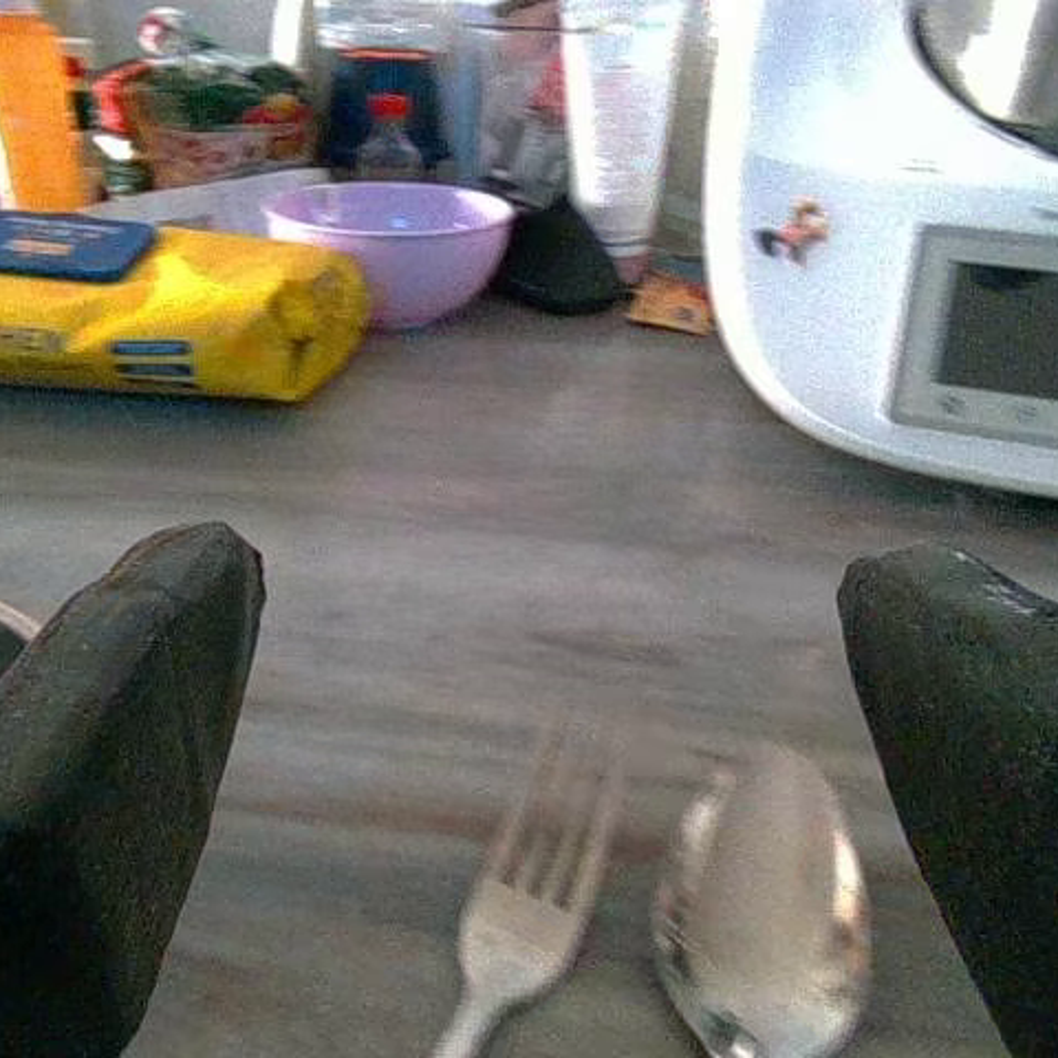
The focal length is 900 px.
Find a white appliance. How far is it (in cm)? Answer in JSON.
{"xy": [966, 331], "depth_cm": 33.7}
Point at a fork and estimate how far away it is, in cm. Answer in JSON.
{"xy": [538, 880], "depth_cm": 19.3}
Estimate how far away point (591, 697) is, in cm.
24.6
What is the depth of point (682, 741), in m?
0.232
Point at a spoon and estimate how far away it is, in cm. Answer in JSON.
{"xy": [759, 920], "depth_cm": 17.4}
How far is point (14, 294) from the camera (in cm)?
37.9
